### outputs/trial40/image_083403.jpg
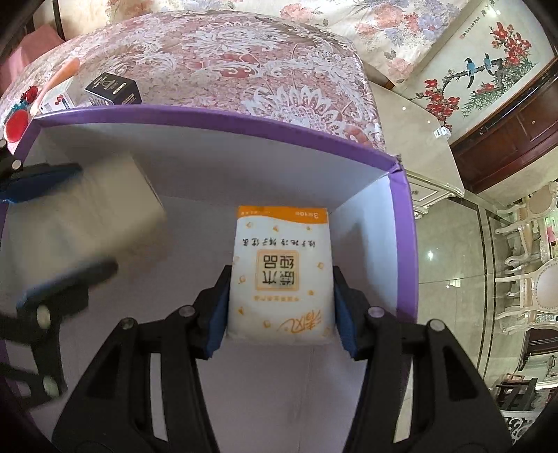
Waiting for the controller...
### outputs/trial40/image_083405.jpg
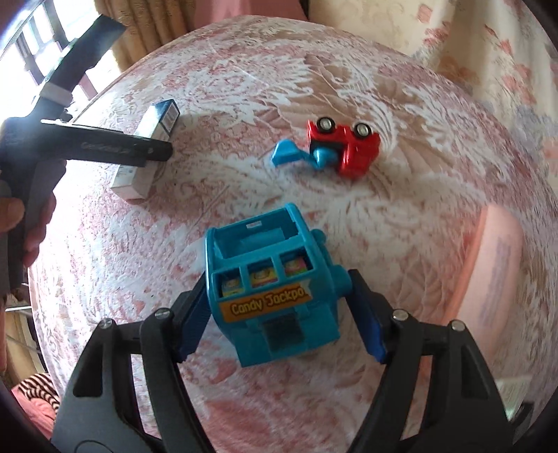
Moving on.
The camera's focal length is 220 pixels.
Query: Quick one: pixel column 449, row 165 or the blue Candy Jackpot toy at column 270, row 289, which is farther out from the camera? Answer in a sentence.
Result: In terms of distance to the camera, between the blue Candy Jackpot toy at column 270, row 289 and pixel column 449, row 165 the larger belongs to pixel column 449, row 165.
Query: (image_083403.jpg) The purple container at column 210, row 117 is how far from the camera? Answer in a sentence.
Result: The picture puts the purple container at column 210, row 117 at a depth of 0.085 meters.
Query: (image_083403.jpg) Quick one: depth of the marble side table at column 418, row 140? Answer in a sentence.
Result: The marble side table at column 418, row 140 sits 0.681 meters from the camera.
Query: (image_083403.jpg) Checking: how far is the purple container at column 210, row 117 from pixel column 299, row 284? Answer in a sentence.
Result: The distance separating the purple container at column 210, row 117 and pixel column 299, row 284 is roughly 0.086 meters.
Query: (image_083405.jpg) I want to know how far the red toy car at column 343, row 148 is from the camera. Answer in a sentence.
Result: The z-distance from the camera to the red toy car at column 343, row 148 is 0.138 meters.
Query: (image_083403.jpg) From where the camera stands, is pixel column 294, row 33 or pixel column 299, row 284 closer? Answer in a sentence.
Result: Checking pixel column 294, row 33 against pixel column 299, row 284, the one with less depth is pixel column 299, row 284.
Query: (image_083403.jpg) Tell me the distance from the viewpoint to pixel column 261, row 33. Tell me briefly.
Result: Pixel column 261, row 33 is at a depth of 0.303 meters.
